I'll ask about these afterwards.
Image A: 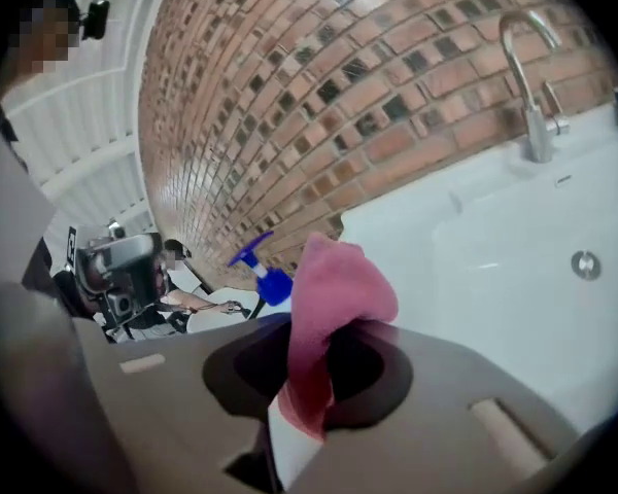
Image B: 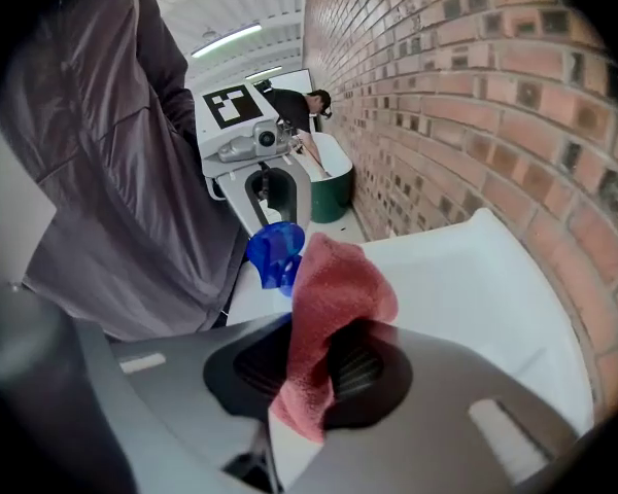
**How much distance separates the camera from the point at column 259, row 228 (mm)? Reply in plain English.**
The point at column 259, row 228 sits about 140mm away.

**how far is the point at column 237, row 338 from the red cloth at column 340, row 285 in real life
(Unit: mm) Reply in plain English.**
They're about 58mm apart.

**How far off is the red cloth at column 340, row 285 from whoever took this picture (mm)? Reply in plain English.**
The depth is 82mm.

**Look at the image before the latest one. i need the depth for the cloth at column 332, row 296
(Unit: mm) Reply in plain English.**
About 79mm from the camera.

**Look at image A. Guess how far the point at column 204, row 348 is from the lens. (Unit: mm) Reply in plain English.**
About 51mm.

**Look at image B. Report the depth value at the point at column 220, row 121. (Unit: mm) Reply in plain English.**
Roughly 114mm.

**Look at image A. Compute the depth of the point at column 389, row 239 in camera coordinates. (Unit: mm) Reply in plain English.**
Around 292mm.

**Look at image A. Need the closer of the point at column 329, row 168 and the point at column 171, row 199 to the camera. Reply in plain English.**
The point at column 329, row 168 is closer to the camera.

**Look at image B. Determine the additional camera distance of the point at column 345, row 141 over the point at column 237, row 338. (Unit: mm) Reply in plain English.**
By about 1174mm.

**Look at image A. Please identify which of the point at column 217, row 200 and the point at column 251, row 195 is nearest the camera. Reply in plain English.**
The point at column 251, row 195 sits closer.

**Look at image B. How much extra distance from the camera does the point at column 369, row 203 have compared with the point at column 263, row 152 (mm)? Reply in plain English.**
About 890mm further away.

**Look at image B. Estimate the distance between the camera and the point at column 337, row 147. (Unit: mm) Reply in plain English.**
I'd say 1486mm.

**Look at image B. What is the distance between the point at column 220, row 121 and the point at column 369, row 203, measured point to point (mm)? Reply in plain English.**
roughly 1078mm

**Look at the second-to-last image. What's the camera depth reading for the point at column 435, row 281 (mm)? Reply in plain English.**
Somewhere near 179mm.

